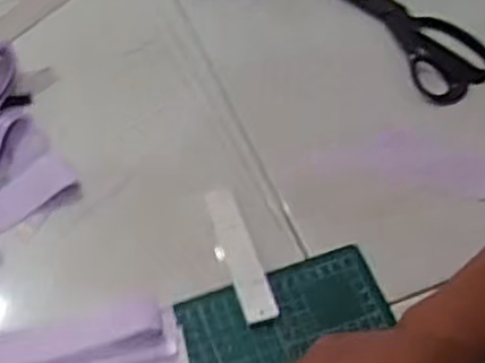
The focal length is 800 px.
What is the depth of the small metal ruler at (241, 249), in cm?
64.8
